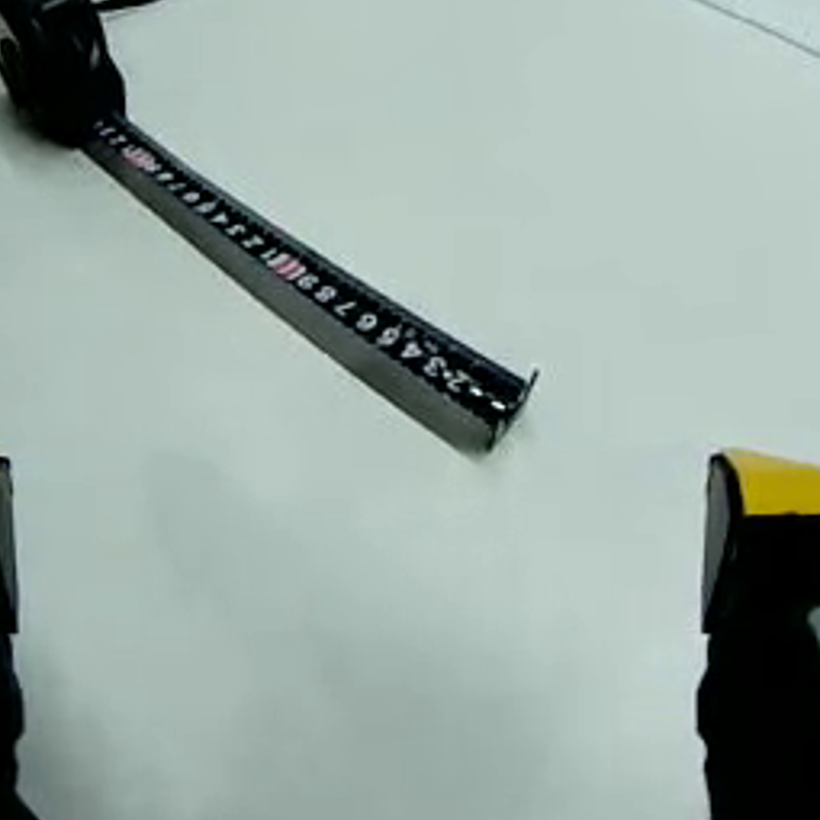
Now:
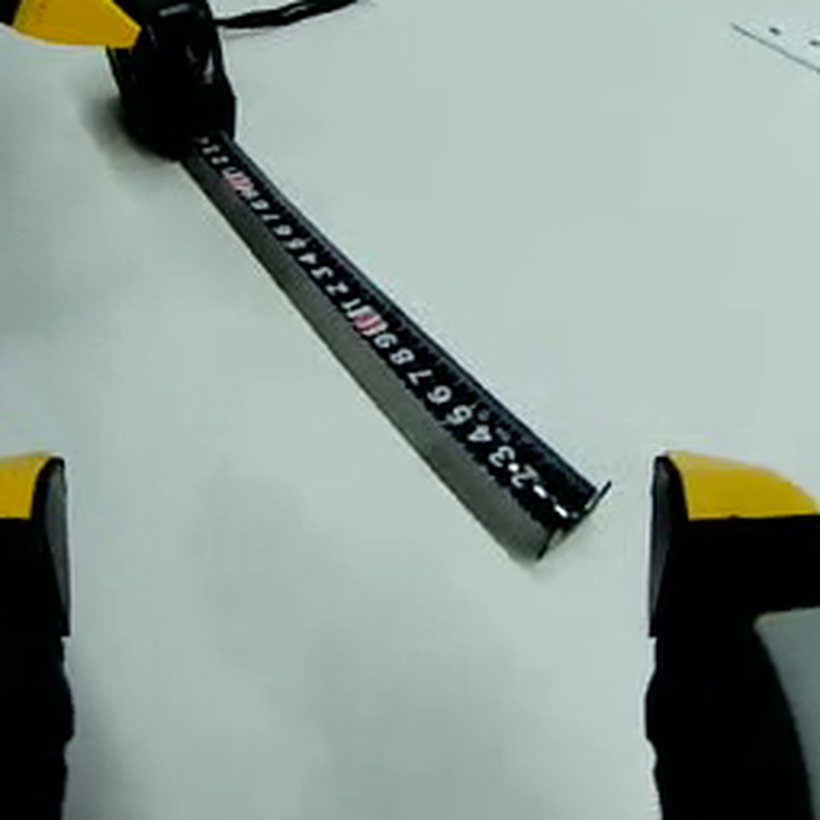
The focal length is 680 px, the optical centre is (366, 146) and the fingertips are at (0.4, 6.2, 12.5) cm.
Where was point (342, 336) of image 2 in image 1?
[265, 282]
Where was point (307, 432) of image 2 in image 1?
[250, 377]
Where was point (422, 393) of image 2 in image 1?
[350, 322]
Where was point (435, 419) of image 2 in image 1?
[366, 342]
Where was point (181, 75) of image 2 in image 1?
[69, 64]
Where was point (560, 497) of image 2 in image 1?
[495, 393]
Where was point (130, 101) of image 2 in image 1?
[21, 95]
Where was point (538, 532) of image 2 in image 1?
[481, 426]
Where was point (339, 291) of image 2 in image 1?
[255, 244]
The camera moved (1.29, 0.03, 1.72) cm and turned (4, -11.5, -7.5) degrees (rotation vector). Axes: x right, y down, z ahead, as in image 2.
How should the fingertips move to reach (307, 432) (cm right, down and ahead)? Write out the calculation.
Match in image 1: (250, 377)
Lens distortion: too large to triangulate
Depth ≈ 20.8 cm
Right of the camera ≈ -2.0 cm
Down from the camera ≈ 9.4 cm
From the fingertips = (right, down, depth) − fingertips = (-2.0, 9.4, 20.8) − (0.4, 6.2, 12.5) = (-2.4, 3.2, 8.3) cm
Is that point where the fingertips would close? no
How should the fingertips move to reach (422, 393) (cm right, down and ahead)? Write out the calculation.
Match in image 1: (350, 322)
Lens distortion: too large to triangulate
Depth ≈ 20.7 cm
Right of the camera ≈ 1.8 cm
Down from the camera ≈ 7.9 cm
From the fingertips = (right, down, depth) − fingertips = (1.8, 7.9, 20.7) − (0.4, 6.2, 12.5) = (1.4, 1.7, 8.2) cm
Is that point where the fingertips would close? no
